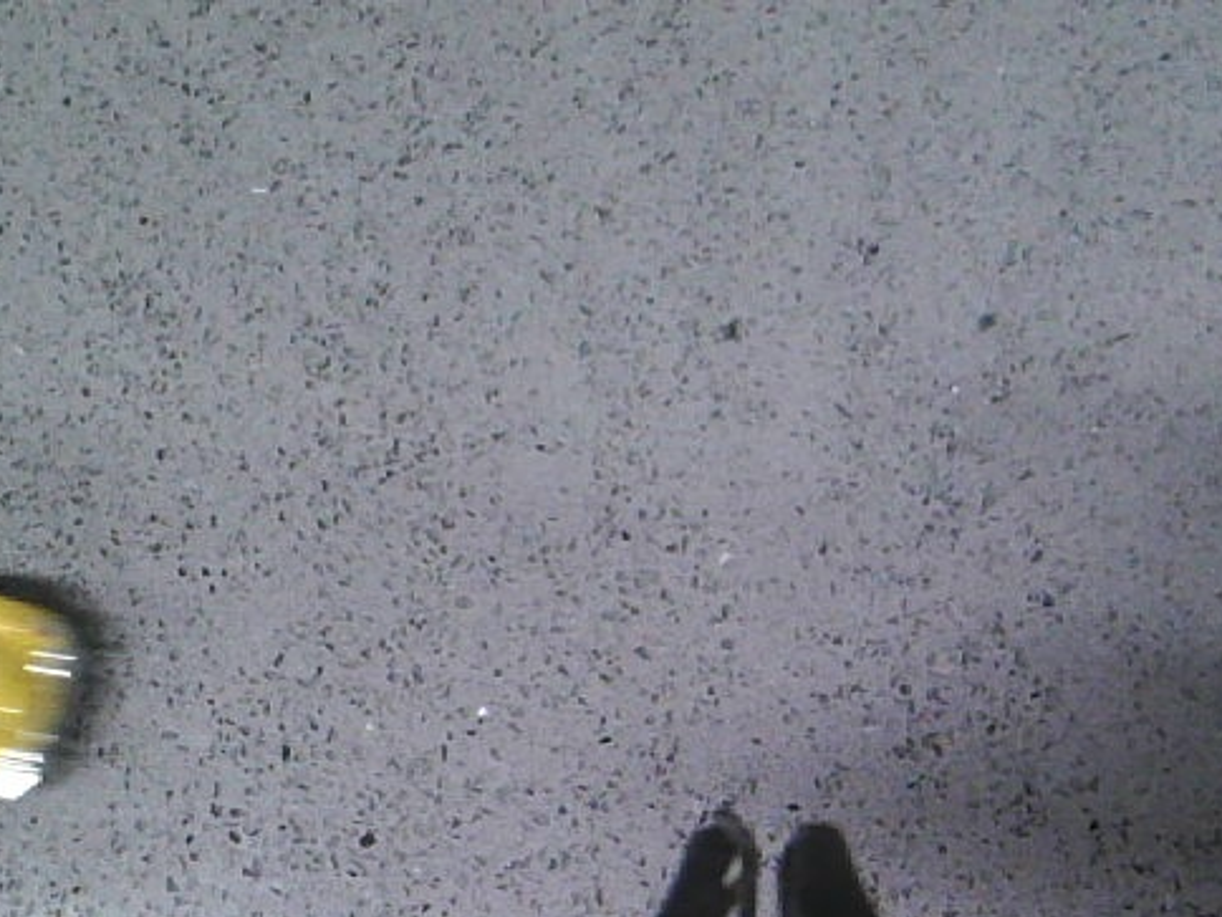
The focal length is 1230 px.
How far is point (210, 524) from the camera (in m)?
0.291
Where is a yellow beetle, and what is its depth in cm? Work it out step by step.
Position in the image: (11, 663)
Edges: (11, 599), (11, 799)
Span in pixels = 799 − 599 = 200 px
Physical span ≈ 4.5 cm
Distance = focal length × physical span / span in pixels = 1230 × 4.5 / 200 = 27.7 cm
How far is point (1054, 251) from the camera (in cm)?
29.7
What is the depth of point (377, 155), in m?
0.307
